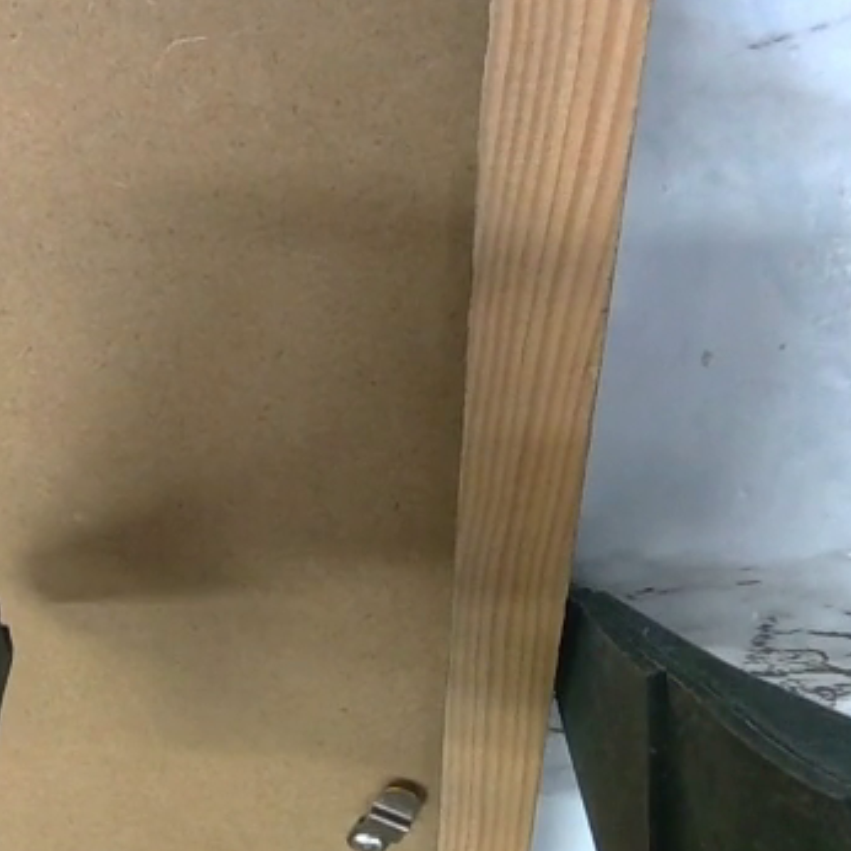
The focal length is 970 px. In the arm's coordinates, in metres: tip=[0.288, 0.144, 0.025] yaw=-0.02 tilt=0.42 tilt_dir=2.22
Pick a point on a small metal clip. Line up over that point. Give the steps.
Small metal clip: at (387, 822)
Where the gripper would land: (286, 592)
Error right in the image ≈ 0.018 m
Error up in the image ≈ -0.050 m
Image right, in the arm's axes = (cos(yaw), sin(yaw)) = (cos(-0.02), sin(-0.02)) = (1.000, -0.020)
Image up, in the arm's axes = (-sin(yaw), cos(yaw)) = (0.020, 1.000)
Move = error right × image right + error up × image up = 0.018 × (1.000, -0.020) + (-0.050) × (0.020, 1.000) = (0.017, -0.050) m
New position = tip + move = (0.288, 0.144) + (0.017, -0.050) = (0.305, 0.094) m
Length of the move = √(0.017² + (-0.050)²) = 0.053 m
Lined up before moving (within 0.02 m)? 0.053 ≥ 0.02, so no
